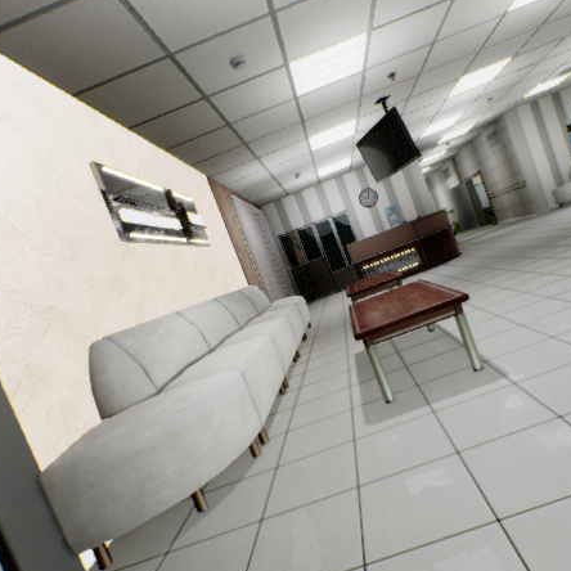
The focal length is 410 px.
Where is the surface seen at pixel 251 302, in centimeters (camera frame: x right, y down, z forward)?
(-49, 27, 645)

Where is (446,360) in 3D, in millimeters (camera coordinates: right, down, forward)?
(1270, 589, 3079)

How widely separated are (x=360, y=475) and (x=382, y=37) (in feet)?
16.0

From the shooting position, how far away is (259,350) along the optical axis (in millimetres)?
3443

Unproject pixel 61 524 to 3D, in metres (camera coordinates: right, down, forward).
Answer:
(-1.07, 1.16, 2.12)

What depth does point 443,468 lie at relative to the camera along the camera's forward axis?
1779mm

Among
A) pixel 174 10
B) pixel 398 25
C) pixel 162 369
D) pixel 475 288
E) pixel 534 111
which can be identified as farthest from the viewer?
pixel 534 111

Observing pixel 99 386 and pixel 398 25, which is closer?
pixel 99 386

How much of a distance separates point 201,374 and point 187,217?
3.03 m

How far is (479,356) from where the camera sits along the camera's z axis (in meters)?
2.64

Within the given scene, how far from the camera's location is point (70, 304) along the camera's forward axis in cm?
294

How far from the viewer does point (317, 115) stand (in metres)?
6.70

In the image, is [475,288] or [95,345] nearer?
[95,345]

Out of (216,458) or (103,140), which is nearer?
(216,458)

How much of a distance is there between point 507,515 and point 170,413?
66.5 inches

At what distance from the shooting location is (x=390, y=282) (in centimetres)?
526

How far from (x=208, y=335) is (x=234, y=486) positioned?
1949 millimetres

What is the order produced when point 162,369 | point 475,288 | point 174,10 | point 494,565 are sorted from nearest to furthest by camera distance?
point 494,565, point 162,369, point 174,10, point 475,288

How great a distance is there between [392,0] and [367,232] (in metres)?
8.63

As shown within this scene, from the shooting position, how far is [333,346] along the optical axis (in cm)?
519

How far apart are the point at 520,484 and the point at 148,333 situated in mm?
2724

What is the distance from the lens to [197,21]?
3.56 meters

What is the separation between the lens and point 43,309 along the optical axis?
2692 millimetres
